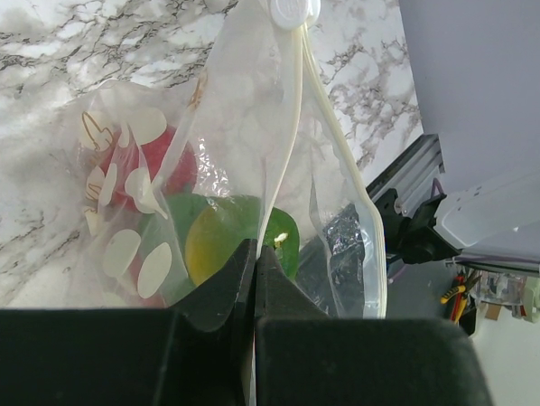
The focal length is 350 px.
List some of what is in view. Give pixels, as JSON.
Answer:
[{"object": "white slider", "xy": [293, 5]}, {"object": "zipper", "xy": [295, 123]}, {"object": "bag", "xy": [250, 123]}]

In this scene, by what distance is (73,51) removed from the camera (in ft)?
0.93

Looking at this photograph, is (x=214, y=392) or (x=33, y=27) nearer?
(x=214, y=392)

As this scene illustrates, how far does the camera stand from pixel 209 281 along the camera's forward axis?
0.319 ft

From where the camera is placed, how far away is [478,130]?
69.3 centimetres

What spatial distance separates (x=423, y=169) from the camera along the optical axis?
73.6cm

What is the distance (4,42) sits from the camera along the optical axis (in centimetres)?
25.4

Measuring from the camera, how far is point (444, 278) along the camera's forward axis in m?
0.82

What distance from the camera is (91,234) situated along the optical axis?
11.68 inches

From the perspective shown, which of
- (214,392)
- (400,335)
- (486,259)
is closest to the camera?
(400,335)

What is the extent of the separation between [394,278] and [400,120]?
29.3cm

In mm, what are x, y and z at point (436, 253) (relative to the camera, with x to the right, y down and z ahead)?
(231, 70, 485)

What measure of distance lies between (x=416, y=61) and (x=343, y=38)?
0.810 ft

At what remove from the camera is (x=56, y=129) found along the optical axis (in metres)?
0.28

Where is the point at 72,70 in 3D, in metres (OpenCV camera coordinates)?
(-0.159, -0.106, 0.284)

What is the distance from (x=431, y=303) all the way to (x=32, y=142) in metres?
0.79

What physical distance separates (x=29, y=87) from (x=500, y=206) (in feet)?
1.54

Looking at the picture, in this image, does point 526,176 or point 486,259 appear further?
point 486,259
